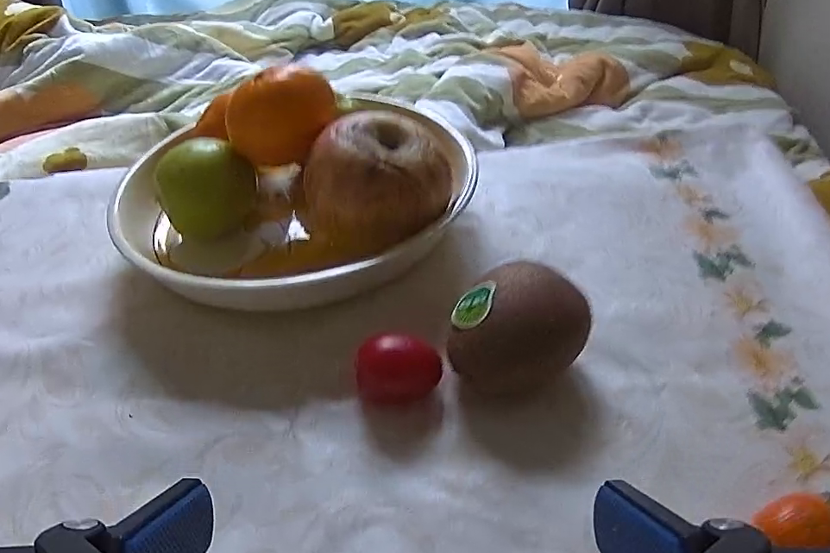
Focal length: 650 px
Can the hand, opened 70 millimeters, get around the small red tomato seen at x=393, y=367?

Yes.

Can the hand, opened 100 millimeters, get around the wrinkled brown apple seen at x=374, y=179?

Yes.

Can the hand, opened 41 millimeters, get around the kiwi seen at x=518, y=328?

No.

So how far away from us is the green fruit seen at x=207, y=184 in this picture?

Maybe 302 millimeters.

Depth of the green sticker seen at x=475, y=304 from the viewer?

Roughly 243 millimeters.

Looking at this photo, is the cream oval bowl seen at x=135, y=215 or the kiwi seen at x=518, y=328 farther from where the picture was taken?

That's the cream oval bowl.

